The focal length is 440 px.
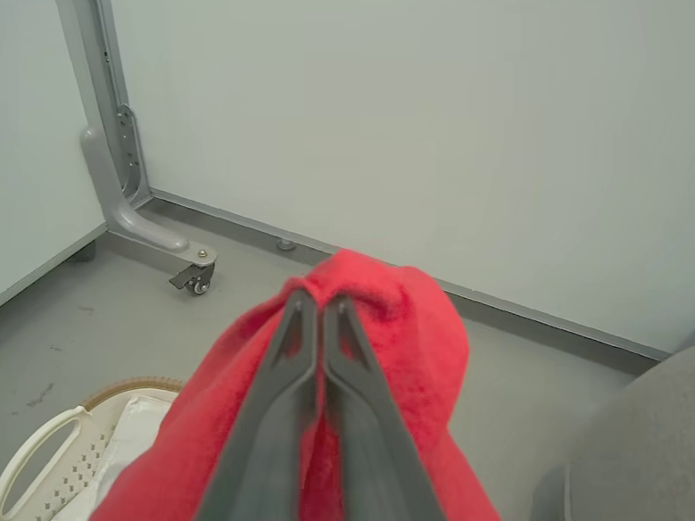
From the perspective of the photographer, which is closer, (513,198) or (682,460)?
(682,460)

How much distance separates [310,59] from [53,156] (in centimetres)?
39.2

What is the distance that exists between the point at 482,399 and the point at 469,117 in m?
0.391

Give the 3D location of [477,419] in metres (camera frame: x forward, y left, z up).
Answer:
(0.622, -0.179, -0.221)

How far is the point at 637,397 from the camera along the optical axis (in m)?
0.400

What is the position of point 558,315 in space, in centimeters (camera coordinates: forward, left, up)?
(69.0, -31.7, -8.3)

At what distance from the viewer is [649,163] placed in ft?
1.752

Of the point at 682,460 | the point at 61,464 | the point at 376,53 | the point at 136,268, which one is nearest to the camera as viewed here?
the point at 682,460

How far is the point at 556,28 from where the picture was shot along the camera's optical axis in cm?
48.7

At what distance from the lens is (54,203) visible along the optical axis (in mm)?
612

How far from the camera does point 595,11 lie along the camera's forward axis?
1.534 feet

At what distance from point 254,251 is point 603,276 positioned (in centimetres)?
57.4

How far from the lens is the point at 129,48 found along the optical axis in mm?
667

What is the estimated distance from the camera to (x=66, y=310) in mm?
675

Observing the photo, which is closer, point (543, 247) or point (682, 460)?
point (682, 460)

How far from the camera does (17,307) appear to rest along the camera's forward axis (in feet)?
2.188

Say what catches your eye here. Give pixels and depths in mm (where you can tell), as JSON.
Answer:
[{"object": "red garment", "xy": [411, 348]}, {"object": "white liner sheet", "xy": [130, 432], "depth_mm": 435}, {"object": "basket", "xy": [28, 473]}]

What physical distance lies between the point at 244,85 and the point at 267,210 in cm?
21.2
